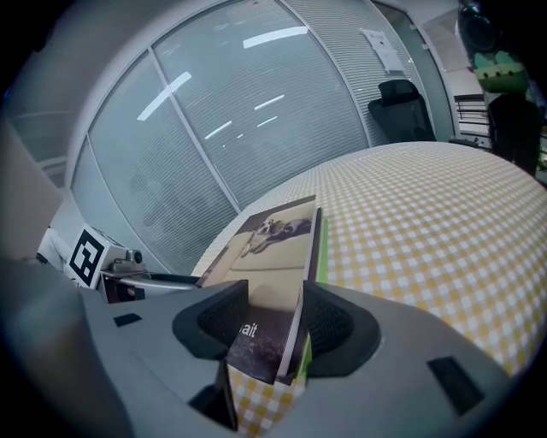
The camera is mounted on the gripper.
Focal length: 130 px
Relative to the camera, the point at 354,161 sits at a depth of 47.1 cm.
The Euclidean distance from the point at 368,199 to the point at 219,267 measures 29.3 cm.
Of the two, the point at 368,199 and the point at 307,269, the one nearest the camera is the point at 307,269.
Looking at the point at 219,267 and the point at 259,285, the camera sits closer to the point at 259,285.
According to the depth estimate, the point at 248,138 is 71.5 cm from the camera.
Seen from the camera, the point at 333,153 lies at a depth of 78.2 cm.
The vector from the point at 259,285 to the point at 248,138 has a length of 83.7 cm.
